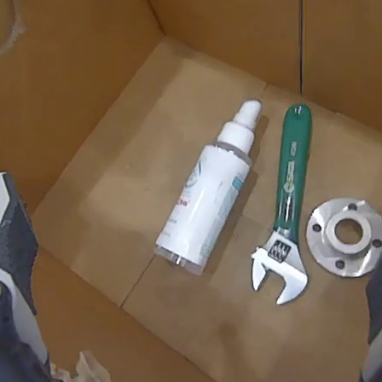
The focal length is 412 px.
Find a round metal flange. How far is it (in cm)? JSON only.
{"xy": [346, 234], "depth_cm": 29.0}
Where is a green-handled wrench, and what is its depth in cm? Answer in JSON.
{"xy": [285, 211], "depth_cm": 30.2}
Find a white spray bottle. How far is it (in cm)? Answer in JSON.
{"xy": [207, 204], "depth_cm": 28.7}
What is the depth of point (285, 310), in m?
0.28
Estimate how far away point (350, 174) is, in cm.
30.9
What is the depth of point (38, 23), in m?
0.27
